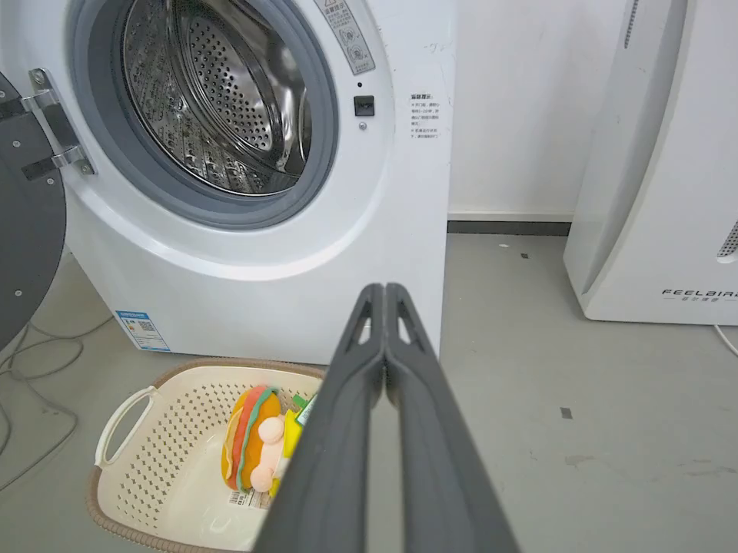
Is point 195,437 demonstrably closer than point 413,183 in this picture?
No

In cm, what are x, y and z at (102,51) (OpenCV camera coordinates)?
(-33.2, -28.1, 46.0)

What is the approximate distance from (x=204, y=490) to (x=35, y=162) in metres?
0.51

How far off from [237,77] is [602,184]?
2.404 feet

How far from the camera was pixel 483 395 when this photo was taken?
0.67m

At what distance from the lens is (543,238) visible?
3.367 feet

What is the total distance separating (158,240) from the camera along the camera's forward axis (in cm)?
59.9

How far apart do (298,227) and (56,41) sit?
1.180 ft

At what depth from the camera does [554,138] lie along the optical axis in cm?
86.3

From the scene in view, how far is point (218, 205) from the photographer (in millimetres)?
567

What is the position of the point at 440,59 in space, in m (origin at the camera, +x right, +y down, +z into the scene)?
(0.070, -0.213, 0.364)

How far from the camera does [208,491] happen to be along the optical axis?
573 millimetres

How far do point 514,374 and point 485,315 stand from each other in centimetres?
15.9

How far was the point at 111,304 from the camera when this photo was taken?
70.2 centimetres

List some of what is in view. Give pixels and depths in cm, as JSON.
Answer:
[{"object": "door", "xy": [33, 230], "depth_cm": 48.7}]

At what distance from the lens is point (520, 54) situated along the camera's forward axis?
769 millimetres

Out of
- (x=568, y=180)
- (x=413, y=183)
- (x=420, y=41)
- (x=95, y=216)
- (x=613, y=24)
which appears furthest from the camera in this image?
(x=568, y=180)

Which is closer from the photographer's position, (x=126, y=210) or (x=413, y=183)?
(x=413, y=183)
